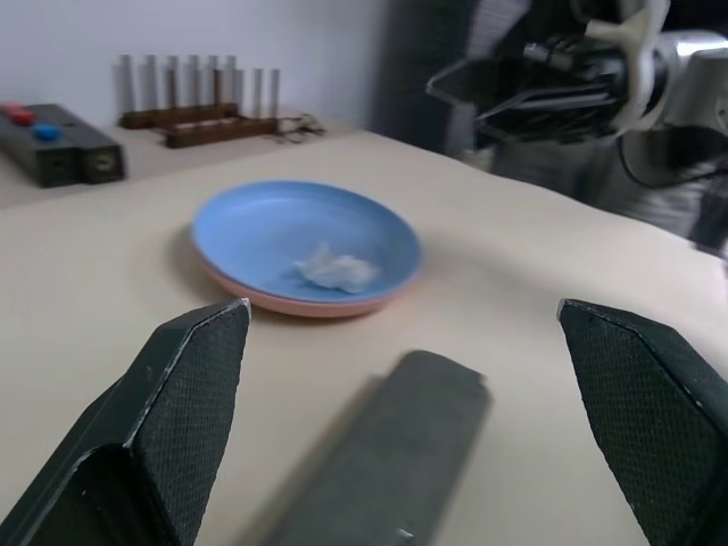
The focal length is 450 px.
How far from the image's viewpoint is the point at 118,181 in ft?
1.609

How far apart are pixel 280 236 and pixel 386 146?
17.42 inches

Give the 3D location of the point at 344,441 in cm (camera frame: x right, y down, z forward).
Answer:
(-1.0, 7.9, 21.2)

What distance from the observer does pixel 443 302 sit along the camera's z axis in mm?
382

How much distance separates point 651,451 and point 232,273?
1.017 feet

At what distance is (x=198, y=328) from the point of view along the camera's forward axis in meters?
0.077

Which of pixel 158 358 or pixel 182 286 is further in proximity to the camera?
pixel 182 286

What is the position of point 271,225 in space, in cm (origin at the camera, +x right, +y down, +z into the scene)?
(-8.8, -4.7, 42.3)

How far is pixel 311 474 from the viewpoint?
0.741ft

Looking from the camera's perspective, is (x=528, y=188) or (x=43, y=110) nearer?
(x=43, y=110)

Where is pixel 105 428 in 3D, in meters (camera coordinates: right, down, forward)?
(-0.034, 0.020, 0.058)

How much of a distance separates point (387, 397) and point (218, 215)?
0.822 ft

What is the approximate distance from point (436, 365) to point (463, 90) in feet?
0.582

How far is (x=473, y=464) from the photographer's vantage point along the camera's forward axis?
0.246 meters

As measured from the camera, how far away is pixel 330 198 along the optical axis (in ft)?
1.532

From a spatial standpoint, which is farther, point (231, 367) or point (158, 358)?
point (231, 367)

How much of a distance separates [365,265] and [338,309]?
0.086m

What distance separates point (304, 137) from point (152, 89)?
0.238 meters

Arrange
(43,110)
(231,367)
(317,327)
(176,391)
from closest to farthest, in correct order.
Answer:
(176,391) < (231,367) < (317,327) < (43,110)

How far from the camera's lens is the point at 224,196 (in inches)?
16.49

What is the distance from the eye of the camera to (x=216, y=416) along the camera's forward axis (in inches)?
3.20

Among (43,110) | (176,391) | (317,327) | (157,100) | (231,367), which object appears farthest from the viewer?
(157,100)

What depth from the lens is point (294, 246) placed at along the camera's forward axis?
1.323 feet
